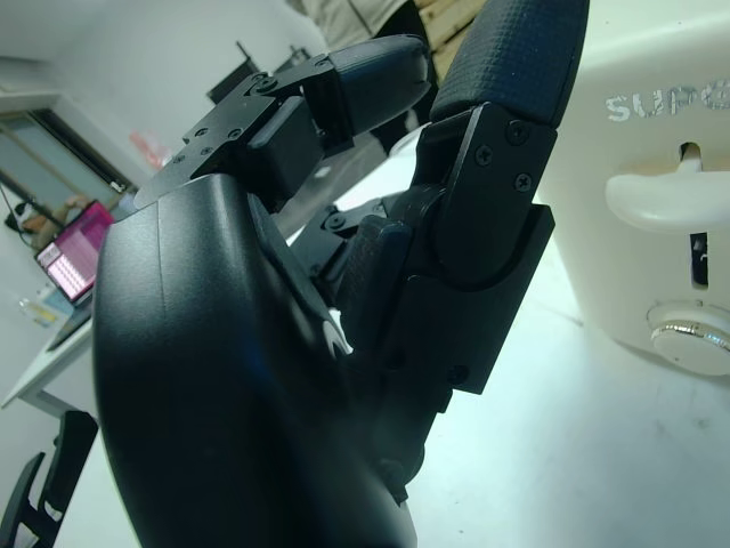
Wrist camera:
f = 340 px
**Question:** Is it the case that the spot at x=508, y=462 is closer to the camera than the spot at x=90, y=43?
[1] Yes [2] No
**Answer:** 1

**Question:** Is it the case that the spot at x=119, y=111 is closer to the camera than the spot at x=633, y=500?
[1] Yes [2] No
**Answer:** 2

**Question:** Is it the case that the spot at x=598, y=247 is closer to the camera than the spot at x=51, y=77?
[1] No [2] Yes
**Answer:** 2

